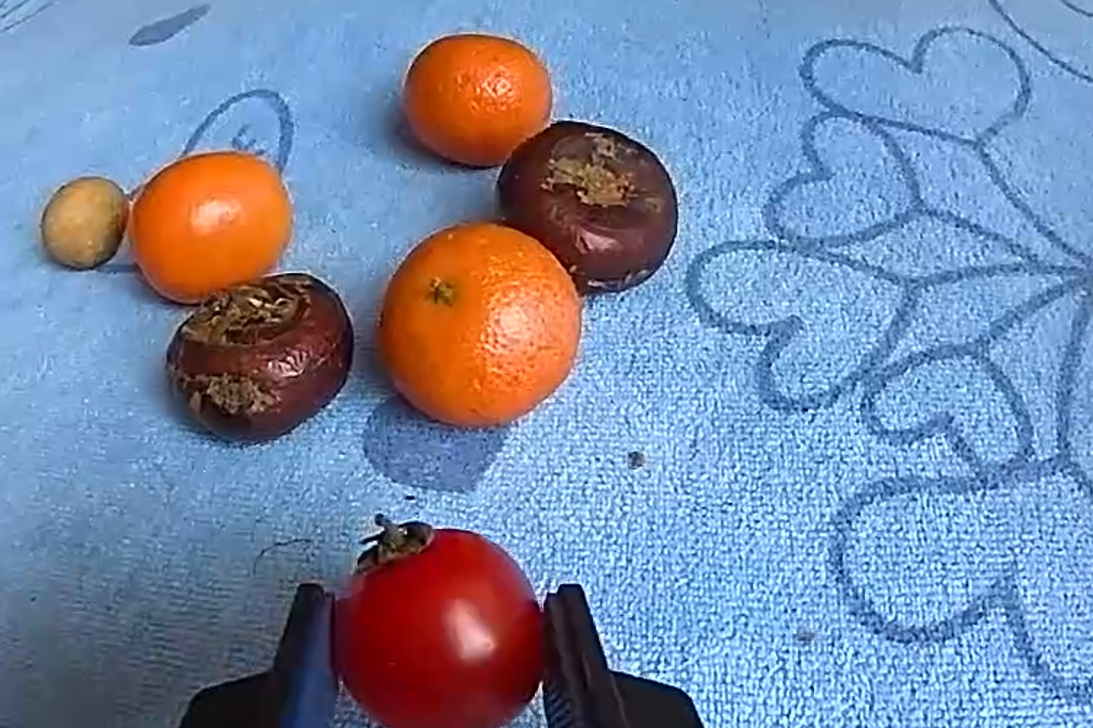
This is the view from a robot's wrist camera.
Question: Suppose the orange fruit @ x=478, y=320 leans over sideways onto the small yellow fruit @ x=82, y=221. Which side of the orange fruit @ x=478, y=320 should be propped, right or left, camera's view?
A) right
B) left
Answer: B

Question: From the camera's view, to catch the small yellow fruit @ x=82, y=221 before it topples sideways into the orange fruit @ x=478, y=320, put the support on its right or left side?
A) left
B) right
Answer: B

